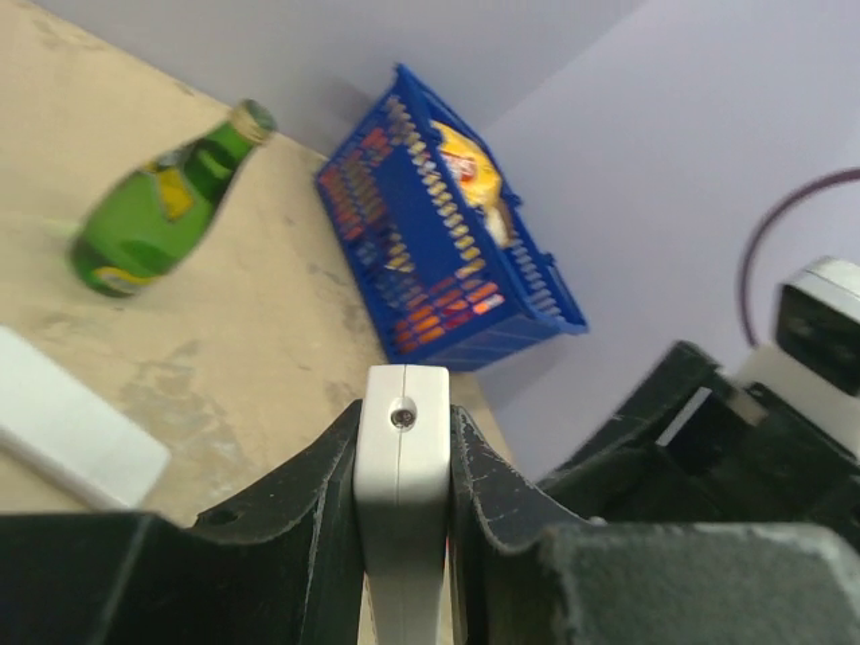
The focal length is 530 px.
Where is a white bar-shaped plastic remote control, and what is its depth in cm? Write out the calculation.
Location: (58, 426)
Edge pixels: (33, 465), (89, 390)
Size in pixels = √((89 - 33)² + (465 - 390)²) = 94 px
True size ≈ 5.3 cm
Distance = focal length × true size / size in pixels = 530 × 5.3 / 94 = 29.9 cm
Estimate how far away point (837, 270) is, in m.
0.201
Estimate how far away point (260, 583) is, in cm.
5.0
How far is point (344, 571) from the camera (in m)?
0.095
